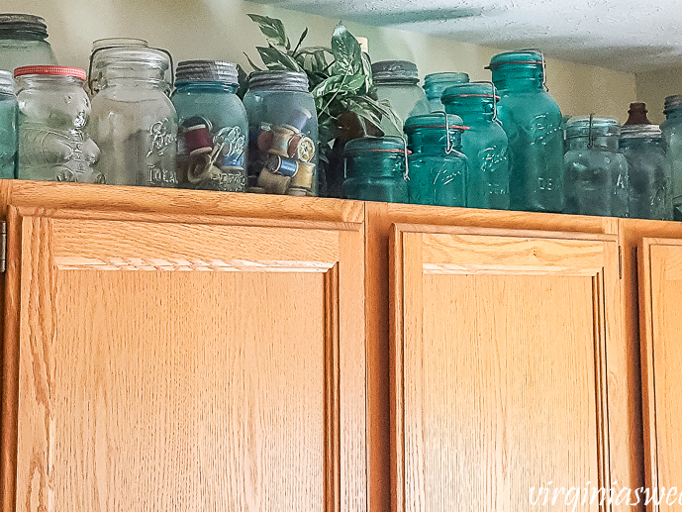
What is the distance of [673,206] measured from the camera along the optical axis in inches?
72.3

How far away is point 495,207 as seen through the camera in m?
1.48

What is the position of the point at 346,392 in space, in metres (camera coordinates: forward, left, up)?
(1.17, -0.01, -0.18)

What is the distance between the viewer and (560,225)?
1472mm

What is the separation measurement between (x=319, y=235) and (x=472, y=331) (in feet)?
1.02

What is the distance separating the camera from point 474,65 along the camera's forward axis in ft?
6.48

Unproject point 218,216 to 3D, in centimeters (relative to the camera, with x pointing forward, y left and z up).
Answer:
(107, 15, 5)

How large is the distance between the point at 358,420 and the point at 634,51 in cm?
131

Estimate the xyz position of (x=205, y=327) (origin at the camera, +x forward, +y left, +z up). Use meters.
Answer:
(1.05, 0.16, -0.08)

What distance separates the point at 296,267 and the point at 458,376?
323 mm

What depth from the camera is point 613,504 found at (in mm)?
1503

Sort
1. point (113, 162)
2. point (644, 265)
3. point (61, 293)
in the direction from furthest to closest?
point (644, 265), point (113, 162), point (61, 293)

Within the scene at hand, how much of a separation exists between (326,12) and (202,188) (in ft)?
2.23

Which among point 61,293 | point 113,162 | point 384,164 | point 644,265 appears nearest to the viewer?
point 61,293

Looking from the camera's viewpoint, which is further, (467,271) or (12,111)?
(467,271)

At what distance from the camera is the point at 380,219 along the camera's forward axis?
1243 millimetres

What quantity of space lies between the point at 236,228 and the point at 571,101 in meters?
1.34

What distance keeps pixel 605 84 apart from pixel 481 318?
45.7 inches

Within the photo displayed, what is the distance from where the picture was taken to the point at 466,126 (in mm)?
1461

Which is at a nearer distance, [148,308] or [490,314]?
[148,308]

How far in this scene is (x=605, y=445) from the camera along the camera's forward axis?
59.0 inches

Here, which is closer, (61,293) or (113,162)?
(61,293)

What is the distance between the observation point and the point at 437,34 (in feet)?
6.17
